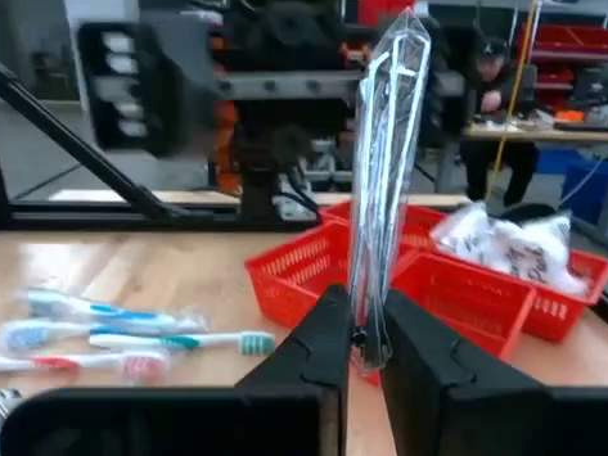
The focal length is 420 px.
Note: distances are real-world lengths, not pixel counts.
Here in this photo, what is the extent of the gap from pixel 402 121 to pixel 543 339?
0.369 m

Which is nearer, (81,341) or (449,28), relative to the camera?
(449,28)

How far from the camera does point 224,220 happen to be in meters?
0.588

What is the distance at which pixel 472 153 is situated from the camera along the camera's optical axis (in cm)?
266.3

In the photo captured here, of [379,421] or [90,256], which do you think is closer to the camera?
[379,421]

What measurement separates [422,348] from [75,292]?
45.2 cm

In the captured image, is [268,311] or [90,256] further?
[90,256]

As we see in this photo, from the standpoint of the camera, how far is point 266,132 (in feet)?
0.697

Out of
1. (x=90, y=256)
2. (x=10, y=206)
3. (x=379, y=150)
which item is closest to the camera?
(x=379, y=150)

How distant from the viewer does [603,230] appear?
2723mm

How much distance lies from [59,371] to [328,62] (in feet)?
1.019

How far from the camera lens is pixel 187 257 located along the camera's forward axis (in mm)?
518

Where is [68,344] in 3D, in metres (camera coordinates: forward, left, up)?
(0.354, 0.198, -0.099)

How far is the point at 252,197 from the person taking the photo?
23.34 inches

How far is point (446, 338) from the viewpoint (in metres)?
0.072

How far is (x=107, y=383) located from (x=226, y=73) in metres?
0.255

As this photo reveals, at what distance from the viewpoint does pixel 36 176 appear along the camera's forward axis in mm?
3288

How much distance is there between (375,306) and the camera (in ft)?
0.303

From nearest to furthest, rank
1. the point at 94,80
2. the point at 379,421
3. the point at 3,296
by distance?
the point at 94,80 → the point at 379,421 → the point at 3,296

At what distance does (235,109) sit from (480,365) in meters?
0.172

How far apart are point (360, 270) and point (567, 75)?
4.213m

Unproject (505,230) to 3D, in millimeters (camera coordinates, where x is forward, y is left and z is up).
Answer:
(411, -204, -3)

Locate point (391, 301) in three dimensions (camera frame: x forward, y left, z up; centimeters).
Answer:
(9.2, -2.0, -1.6)
